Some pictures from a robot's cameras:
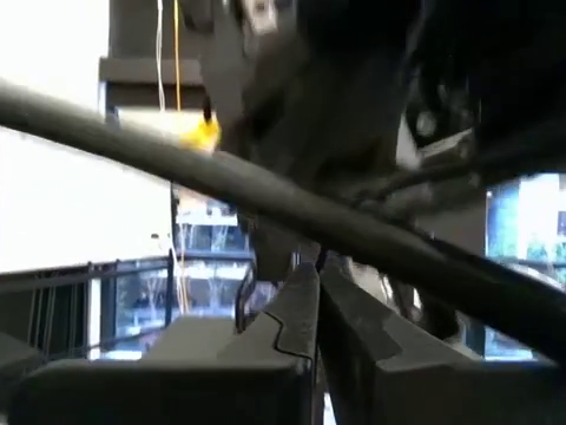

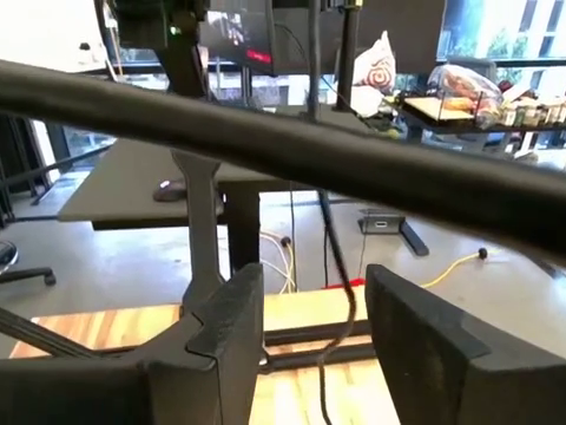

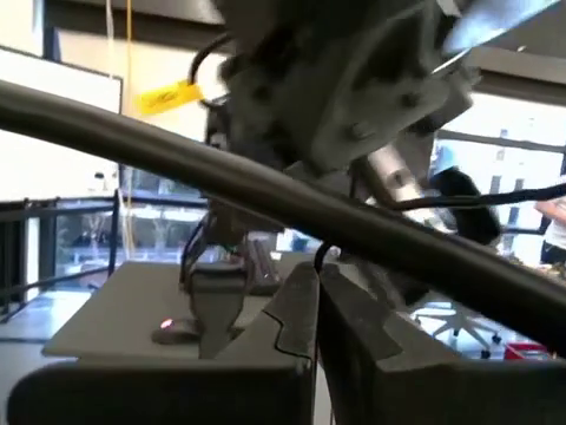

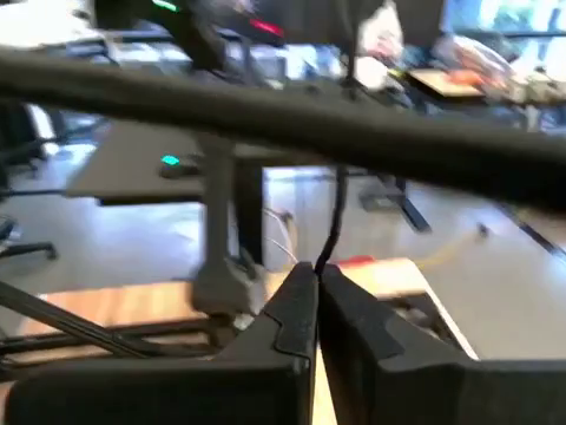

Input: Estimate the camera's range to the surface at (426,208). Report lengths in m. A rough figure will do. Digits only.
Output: 2.5
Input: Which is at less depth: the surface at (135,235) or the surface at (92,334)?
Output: surface at (92,334)
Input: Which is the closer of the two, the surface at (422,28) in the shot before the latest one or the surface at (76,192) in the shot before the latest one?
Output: surface at (422,28) in the shot before the latest one
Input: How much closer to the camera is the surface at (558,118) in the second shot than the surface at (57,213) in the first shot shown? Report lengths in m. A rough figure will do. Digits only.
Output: 0.3
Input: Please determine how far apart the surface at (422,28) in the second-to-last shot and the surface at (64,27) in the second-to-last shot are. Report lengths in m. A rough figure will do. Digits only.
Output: 3.5
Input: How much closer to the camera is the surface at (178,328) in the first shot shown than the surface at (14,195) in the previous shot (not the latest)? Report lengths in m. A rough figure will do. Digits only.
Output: 1.2
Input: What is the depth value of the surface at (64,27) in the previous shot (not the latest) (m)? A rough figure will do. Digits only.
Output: 2.8
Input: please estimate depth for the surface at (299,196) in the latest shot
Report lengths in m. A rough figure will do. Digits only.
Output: 2.6
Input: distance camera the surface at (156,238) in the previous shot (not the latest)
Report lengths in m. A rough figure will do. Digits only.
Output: 3.2
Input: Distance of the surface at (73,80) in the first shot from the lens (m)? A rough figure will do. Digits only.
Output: 2.9
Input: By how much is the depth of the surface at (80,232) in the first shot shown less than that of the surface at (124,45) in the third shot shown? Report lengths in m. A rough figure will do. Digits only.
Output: 0.5
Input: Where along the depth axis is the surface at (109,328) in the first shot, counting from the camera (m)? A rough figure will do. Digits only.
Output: 2.9
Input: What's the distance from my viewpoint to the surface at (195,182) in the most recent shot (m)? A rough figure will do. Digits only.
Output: 0.8
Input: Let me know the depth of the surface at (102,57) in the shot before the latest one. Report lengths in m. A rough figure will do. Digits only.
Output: 2.9
